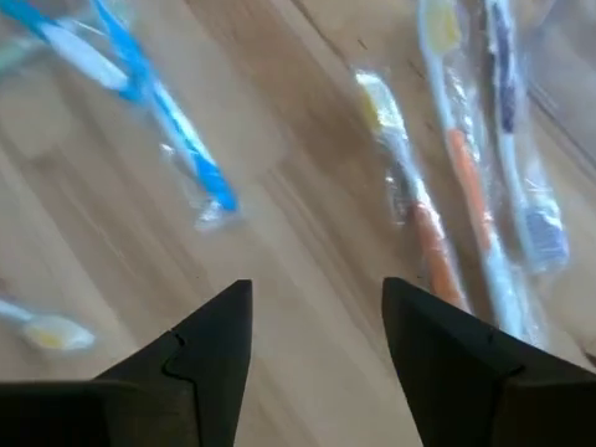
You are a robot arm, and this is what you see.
(1) Considering only the image's vertical axis, to reach the orange-handled brush at (x=417, y=205), which way does the blue brush at (x=164, y=118) need to move?
A. down B. up
Solution: A
(2) The orange-handled brush at (x=417, y=205) stays put; if you carried the blue brush at (x=164, y=118) there, would you move it right or left across the image?
A. right B. left
Solution: A
